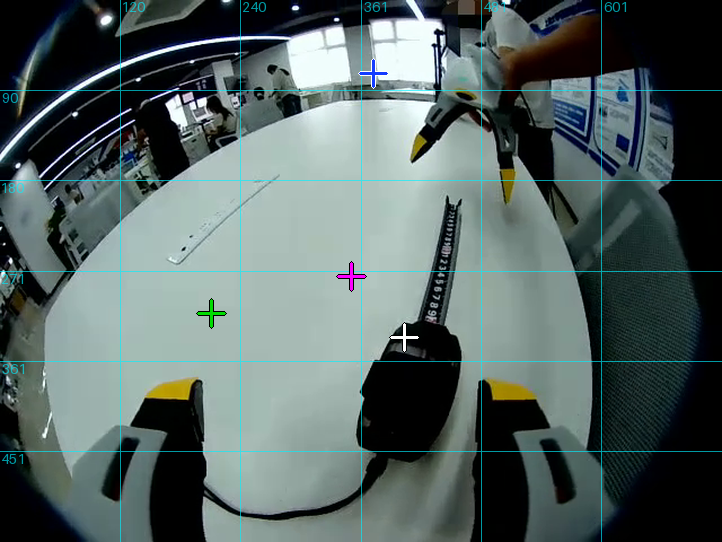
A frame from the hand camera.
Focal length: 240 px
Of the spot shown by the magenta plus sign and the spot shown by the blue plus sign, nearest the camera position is the spot shown by the magenta plus sign.
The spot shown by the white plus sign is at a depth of 12 cm.
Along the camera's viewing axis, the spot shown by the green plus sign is 24 cm out.
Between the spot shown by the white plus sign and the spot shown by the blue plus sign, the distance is 583 cm.
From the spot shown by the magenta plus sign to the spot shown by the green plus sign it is 17 cm.
